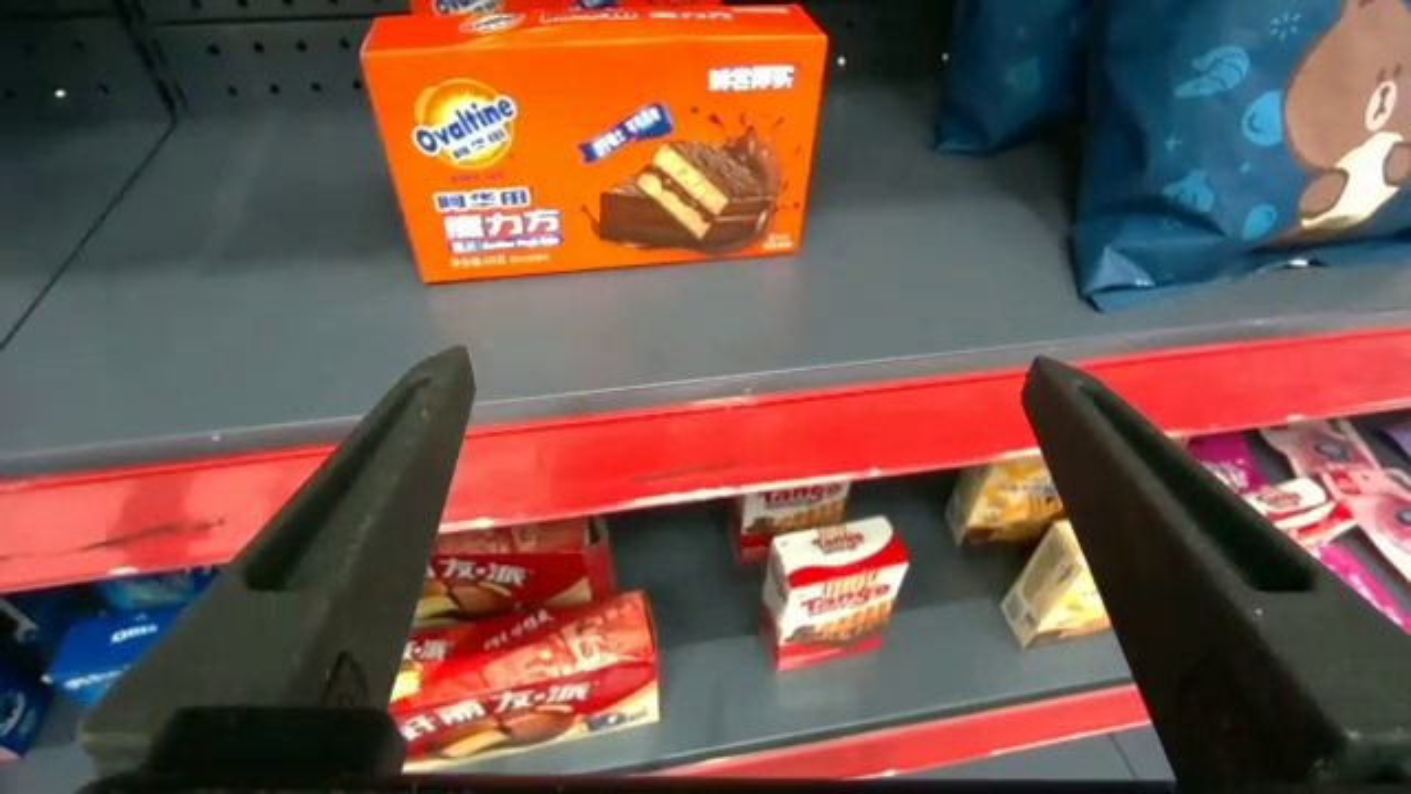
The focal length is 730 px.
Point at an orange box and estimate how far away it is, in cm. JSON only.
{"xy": [600, 133], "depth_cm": 30.2}
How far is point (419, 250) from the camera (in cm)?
32.2
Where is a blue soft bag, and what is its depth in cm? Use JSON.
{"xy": [1246, 162], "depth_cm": 30.2}
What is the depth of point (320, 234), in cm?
36.6
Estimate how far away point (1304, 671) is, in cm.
6.7
